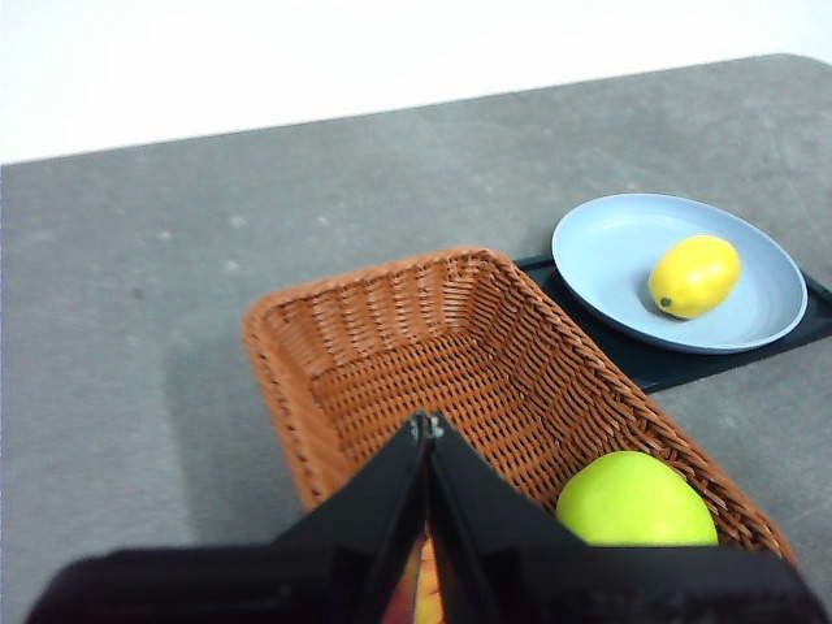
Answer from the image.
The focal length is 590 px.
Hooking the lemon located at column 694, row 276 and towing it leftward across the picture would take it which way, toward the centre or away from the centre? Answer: Toward the centre
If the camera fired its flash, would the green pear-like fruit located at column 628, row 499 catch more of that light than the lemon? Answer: Yes
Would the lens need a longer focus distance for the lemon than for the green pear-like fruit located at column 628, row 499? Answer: Yes
